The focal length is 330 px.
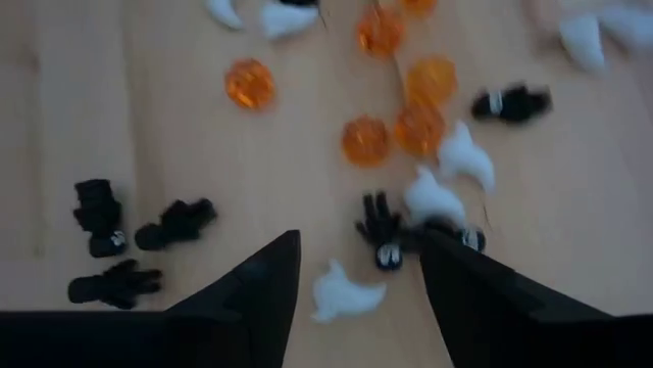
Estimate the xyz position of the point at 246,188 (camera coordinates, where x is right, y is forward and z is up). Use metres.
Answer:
(-0.039, 0.157, -0.002)

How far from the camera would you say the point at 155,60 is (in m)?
0.17

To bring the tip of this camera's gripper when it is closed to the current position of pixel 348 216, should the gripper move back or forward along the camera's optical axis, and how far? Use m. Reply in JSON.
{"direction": "forward", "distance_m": 0.045}

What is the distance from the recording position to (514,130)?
6.40 inches

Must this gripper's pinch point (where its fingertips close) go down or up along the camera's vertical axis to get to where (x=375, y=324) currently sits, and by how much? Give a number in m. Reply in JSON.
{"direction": "down", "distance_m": 0.042}

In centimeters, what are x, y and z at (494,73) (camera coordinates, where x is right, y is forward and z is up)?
(8.5, 16.9, 5.7)

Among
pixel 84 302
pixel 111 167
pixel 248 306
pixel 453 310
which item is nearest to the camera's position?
pixel 248 306

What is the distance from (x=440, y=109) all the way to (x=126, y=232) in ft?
0.53

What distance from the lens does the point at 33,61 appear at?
173 millimetres

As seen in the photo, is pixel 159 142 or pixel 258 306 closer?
pixel 258 306

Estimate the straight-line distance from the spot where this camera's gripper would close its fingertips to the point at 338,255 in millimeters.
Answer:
44

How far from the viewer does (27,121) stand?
0.17m

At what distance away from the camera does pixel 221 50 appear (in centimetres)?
17.3

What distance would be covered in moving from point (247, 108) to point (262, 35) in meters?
0.04

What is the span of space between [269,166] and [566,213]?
14.1cm

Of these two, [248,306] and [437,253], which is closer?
[248,306]

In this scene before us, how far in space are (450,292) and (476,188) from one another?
85mm

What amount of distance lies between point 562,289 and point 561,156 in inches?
2.45

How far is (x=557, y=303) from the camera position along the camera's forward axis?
0.198ft

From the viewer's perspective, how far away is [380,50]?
167 mm

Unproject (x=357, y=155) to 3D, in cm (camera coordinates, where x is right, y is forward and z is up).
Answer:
(1.3, 15.4, 1.4)

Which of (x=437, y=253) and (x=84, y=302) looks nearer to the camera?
(x=437, y=253)

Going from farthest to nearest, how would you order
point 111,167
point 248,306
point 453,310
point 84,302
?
point 111,167, point 84,302, point 453,310, point 248,306

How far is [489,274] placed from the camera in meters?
0.07

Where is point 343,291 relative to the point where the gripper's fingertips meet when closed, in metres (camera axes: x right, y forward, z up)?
(-0.004, 0.030, -0.026)

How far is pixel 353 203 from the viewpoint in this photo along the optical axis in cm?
15.5

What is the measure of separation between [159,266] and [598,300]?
19.7cm
